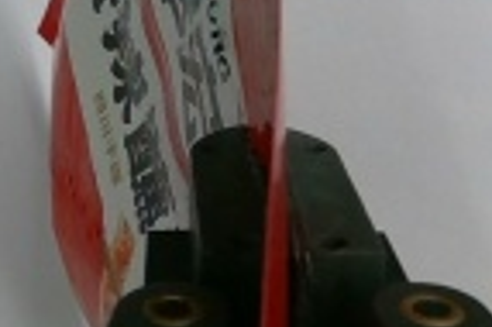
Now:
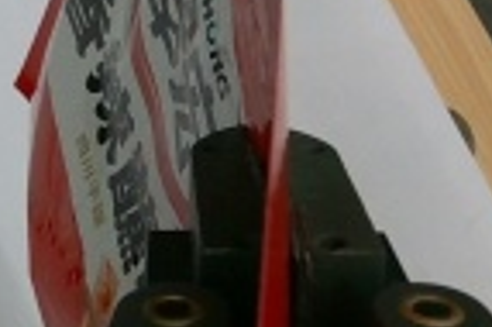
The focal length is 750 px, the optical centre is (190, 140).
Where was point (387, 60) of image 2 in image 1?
out of view
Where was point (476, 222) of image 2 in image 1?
out of view
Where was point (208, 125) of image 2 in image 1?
moved
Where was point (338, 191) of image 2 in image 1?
on the gripper
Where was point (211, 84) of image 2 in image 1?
moved
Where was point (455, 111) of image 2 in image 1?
out of view
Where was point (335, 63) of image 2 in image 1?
out of view
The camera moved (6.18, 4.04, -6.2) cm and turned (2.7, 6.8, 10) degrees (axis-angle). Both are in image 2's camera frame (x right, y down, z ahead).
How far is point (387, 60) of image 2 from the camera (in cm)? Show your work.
Match in image 1: out of view, so can't triangulate
Depth ≈ 48.7 cm
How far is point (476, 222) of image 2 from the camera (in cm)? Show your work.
Match in image 1: out of view, so can't triangulate
Depth ≈ 47.2 cm
